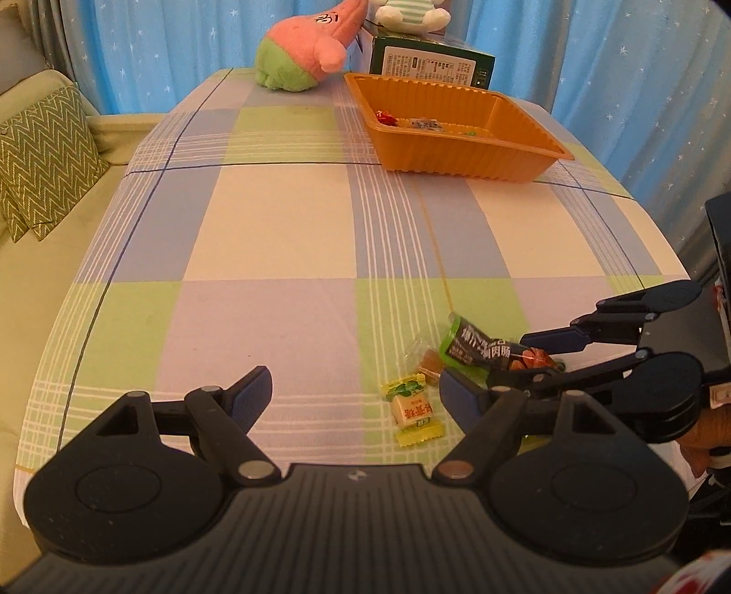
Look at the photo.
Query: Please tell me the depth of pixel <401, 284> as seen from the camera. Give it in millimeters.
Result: About 284 mm
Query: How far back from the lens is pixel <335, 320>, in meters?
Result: About 0.255 m
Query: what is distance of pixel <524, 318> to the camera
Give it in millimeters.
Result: About 275 mm
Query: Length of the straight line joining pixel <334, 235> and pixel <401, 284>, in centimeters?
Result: About 7.8 cm
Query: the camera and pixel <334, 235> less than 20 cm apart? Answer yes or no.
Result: No
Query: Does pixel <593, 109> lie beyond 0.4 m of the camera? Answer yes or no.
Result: Yes
